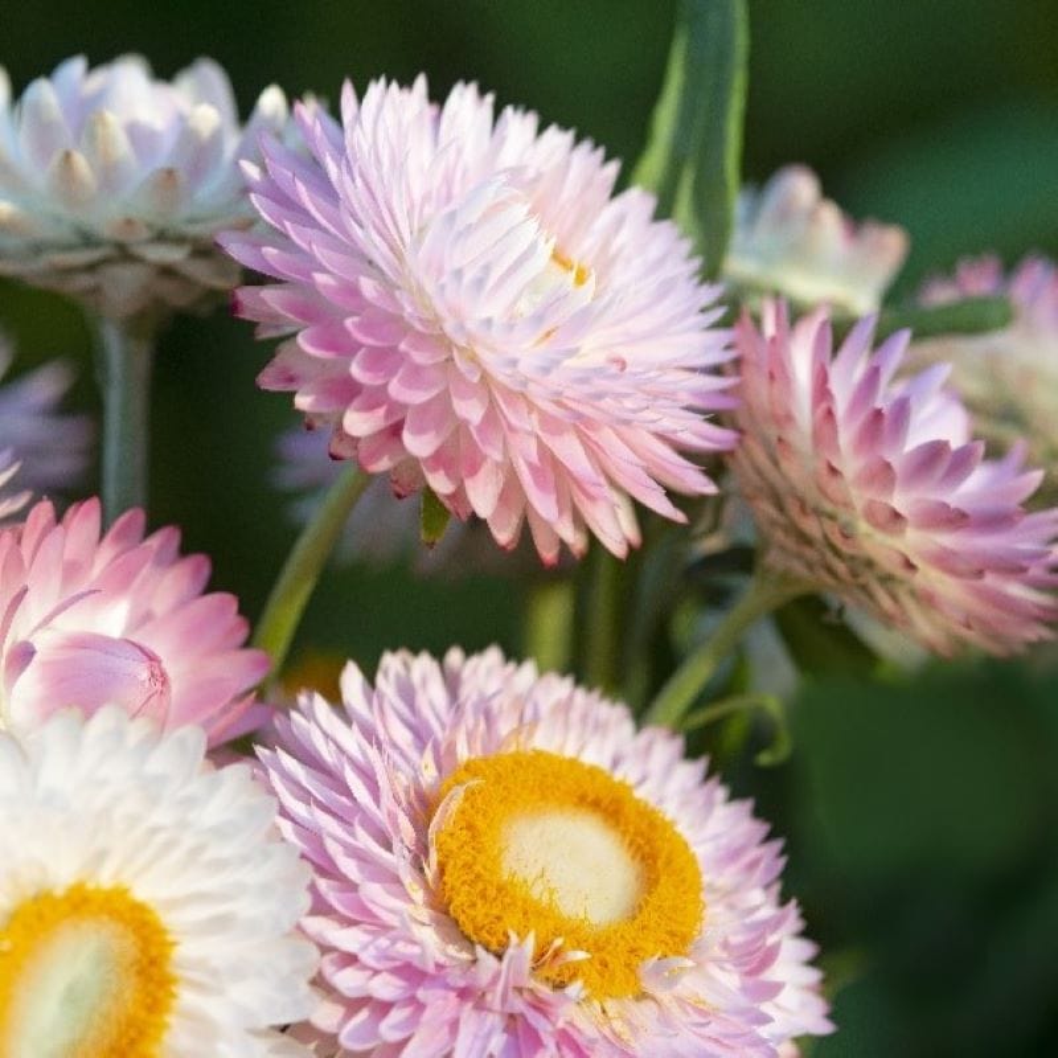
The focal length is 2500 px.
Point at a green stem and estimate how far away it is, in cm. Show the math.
Location: (307, 566)
Edges: (273, 675), (355, 463)
Apparent size = sqrt((355 - 273)^2 + (675 - 463)^2) = 227 px
Actual size ≈ 1.9 cm
Depth = focal length * actual size / apparent size = 2500 * 1.9 / 227 = 20.9 cm
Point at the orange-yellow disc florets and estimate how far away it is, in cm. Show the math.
Location: (566, 869)
Edges: (442, 792), (691, 943)
Apparent size = sqrt((691 - 442)^2 + (943 - 792)^2) = 291 px
Actual size ≈ 2.2 cm
Depth = focal length * actual size / apparent size = 2500 * 2.2 / 291 = 18.9 cm
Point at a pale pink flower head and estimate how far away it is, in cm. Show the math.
Location: (484, 316)
Edges: (274, 142), (710, 491)
Apparent size = sqrt((710 - 274)^2 + (491 - 142)^2) = 558 px
Actual size ≈ 4.3 cm
Depth = focal length * actual size / apparent size = 2500 * 4.3 / 558 = 19.3 cm
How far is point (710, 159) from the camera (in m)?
0.24
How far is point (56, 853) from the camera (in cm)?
16.9
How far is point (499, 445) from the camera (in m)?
0.19
